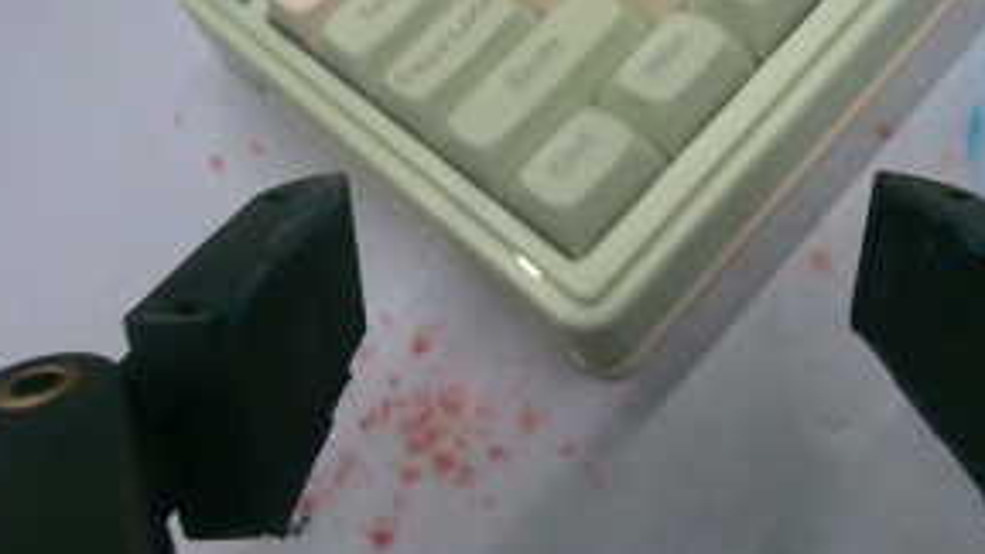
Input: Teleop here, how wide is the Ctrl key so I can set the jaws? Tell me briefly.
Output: Looks like 0.8 inches.
